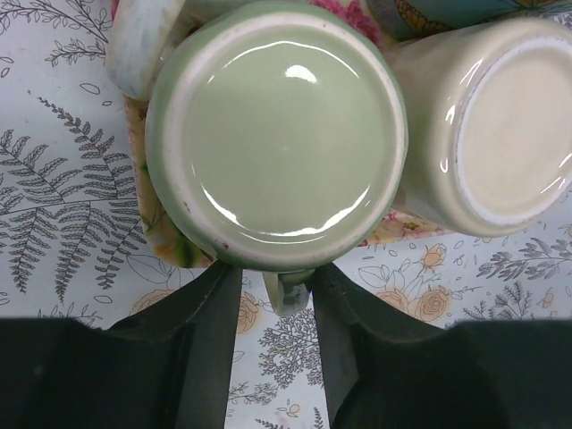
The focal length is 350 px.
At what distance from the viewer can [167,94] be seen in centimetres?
9.4

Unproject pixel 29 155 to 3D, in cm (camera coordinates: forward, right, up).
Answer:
(16.4, -11.8, 2.9)

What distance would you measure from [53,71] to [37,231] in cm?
7.8

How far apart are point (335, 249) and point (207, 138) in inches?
2.02

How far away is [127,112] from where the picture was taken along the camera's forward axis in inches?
6.32

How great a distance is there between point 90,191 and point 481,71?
6.97 inches

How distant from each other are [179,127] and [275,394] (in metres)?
0.207

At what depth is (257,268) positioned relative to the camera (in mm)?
108

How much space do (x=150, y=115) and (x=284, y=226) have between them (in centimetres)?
5.0

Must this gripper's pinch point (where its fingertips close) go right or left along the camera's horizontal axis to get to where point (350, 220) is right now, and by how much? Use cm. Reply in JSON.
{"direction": "right", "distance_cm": 2.4}

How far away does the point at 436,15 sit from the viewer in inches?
6.15

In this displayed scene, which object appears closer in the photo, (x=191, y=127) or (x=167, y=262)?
(x=191, y=127)

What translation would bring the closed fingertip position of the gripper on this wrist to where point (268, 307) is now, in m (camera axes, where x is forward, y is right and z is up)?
(0.071, -0.005, -0.039)

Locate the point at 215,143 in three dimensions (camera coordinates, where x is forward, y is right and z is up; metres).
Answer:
(0.098, -0.018, 0.021)

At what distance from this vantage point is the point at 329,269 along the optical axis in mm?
118

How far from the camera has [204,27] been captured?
0.099 m

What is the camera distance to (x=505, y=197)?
135mm

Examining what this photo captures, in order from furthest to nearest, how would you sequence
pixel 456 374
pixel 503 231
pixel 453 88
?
pixel 503 231 > pixel 453 88 > pixel 456 374

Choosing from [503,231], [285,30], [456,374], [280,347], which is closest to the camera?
[456,374]

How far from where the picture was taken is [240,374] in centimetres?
22.7

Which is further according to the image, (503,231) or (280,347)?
(280,347)

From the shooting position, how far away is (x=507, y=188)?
134 mm

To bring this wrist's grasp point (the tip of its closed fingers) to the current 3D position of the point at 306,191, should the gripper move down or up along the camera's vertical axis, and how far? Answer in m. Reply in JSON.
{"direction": "up", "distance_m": 0.026}

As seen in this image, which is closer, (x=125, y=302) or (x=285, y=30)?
(x=285, y=30)

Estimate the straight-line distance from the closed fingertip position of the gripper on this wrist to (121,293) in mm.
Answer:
99

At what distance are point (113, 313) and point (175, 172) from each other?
0.134 m

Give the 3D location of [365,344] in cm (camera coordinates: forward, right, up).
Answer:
(5.8, 1.4, -2.1)
